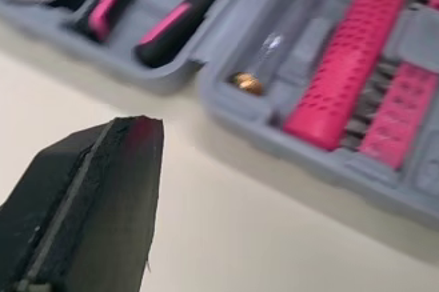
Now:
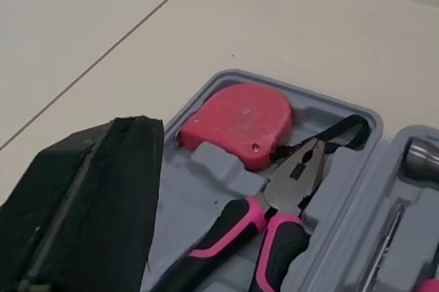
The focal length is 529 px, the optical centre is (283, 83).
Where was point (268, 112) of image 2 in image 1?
out of view
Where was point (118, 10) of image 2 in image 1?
out of view
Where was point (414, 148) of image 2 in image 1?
out of view
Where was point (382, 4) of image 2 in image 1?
out of view
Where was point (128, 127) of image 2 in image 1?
on the gripper
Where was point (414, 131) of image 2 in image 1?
out of view
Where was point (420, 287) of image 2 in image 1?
out of view
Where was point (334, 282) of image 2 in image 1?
out of view
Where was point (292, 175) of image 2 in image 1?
out of view
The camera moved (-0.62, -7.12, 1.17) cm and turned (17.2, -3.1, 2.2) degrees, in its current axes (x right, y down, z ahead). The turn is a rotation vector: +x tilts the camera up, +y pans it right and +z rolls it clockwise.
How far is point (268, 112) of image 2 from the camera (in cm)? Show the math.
In image 1: out of view, so can't triangulate
Depth by eye ~ 31.7 cm
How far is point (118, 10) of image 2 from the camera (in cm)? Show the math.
In image 1: out of view, so can't triangulate
Depth by eye ~ 45.3 cm
